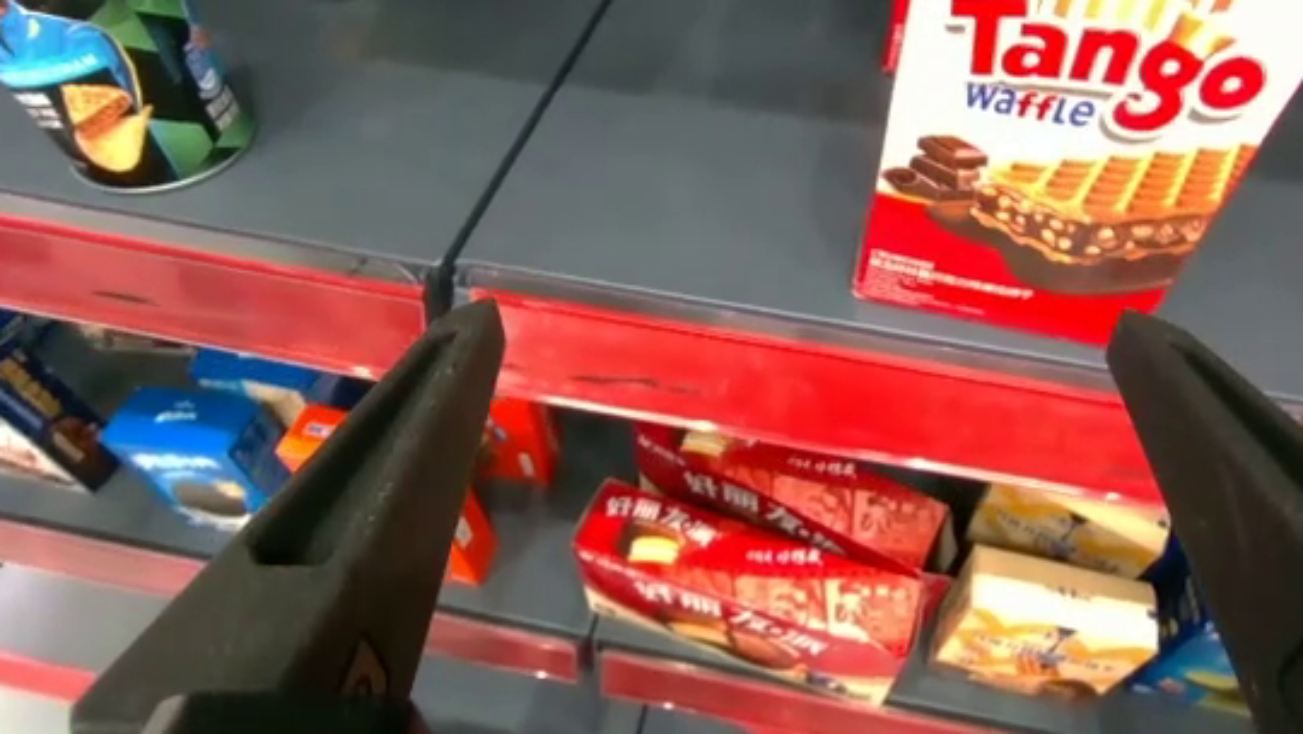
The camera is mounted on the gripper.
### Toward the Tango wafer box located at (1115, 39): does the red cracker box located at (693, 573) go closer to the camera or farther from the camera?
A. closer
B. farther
A. closer

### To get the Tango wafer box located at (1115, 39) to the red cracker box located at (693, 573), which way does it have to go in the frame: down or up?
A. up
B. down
B. down

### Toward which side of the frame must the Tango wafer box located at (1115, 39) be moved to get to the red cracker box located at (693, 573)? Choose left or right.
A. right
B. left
B. left

